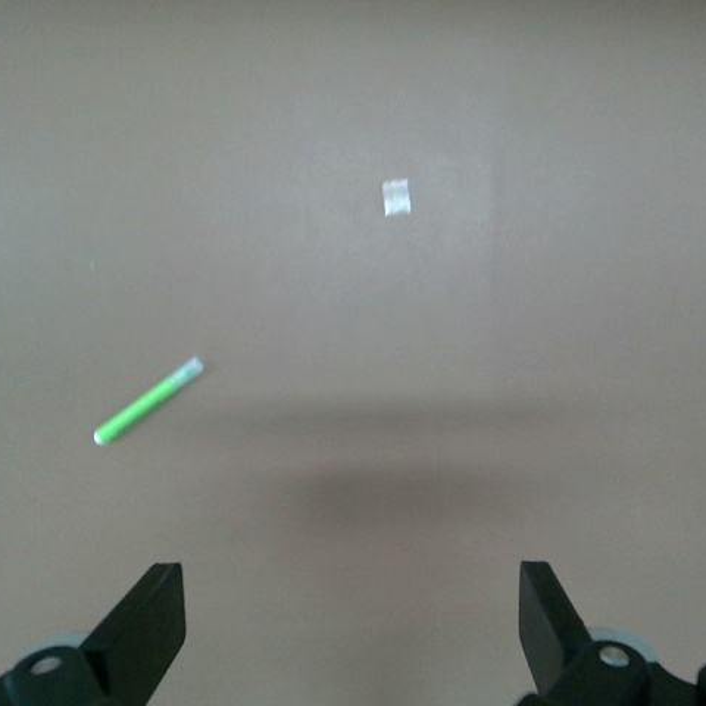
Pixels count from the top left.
(1) Lateral offset, tool tip to the light green pen at column 193, row 368 in cm? No need to be exact. Say it as you would aloud.
Solution: Left by eighteen centimetres
(2) With 60 centimetres more along my pointing direction, would I still be short of the light green pen at column 193, row 368?
Solution: No
(3) What is the up/down distance the TCP must travel in the tool frame to align with the light green pen at column 193, row 368 in cm? No need to be exact. Say it as you would aloud.
Solution: Up by two centimetres
